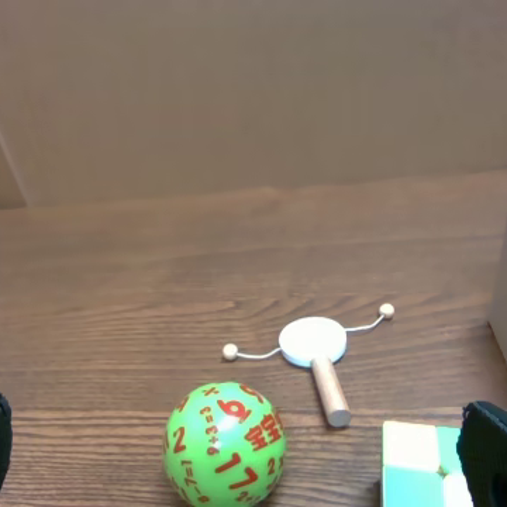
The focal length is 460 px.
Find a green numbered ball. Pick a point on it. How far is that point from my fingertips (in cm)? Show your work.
Where the fingertips would meet: at (234, 416), depth: about 9.5 cm
Green numbered ball: at (224, 438), depth: about 21.8 cm
Ahead = object depth - fingertip depth = 21.8 - 9.5 = 12.3 cm
Right of the fingertips: about -0.6 cm
Down from the fingertips: about 5.4 cm
Distance = sqrt(ahead^2 + right^2 + down^2) = sqrt(12.3^2 + (-0.6)^2 + 5.4^2) = 13.4 cm
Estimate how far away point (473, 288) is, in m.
0.381
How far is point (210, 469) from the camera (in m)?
0.214
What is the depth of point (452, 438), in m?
0.214
